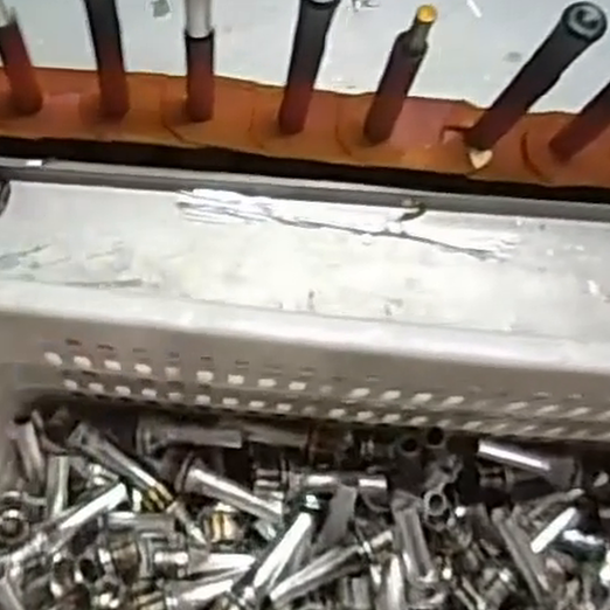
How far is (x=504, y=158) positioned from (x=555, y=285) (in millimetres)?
78

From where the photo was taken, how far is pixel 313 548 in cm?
58.7

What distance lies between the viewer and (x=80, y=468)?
0.588 m

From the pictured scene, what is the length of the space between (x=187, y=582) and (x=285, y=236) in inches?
8.73

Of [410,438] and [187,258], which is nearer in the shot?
[187,258]

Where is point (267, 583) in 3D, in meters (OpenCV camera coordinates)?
(-0.025, 0.164, 0.556)

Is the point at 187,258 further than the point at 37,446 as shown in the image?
No

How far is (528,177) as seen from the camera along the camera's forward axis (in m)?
0.530

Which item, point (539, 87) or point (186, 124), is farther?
point (186, 124)

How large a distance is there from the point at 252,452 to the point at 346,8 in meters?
0.303

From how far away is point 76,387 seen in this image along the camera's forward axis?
0.551 meters

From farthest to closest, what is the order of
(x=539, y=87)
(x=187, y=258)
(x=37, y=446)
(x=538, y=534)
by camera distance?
(x=538, y=534), (x=37, y=446), (x=187, y=258), (x=539, y=87)

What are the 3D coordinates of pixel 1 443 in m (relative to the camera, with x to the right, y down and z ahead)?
(-0.199, 0.091, 0.575)

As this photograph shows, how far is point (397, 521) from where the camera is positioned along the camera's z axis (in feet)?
1.832

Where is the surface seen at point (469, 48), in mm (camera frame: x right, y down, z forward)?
(106, -167, 573)

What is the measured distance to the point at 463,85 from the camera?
56.3cm

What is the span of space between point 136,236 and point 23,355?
0.098 meters

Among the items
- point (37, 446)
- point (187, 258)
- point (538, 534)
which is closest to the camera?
point (187, 258)

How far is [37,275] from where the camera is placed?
491 millimetres

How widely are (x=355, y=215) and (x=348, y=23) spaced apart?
14.3 cm

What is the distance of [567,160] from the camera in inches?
20.56

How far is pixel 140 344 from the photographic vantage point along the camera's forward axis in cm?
42.4

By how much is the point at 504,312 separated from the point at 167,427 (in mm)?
225
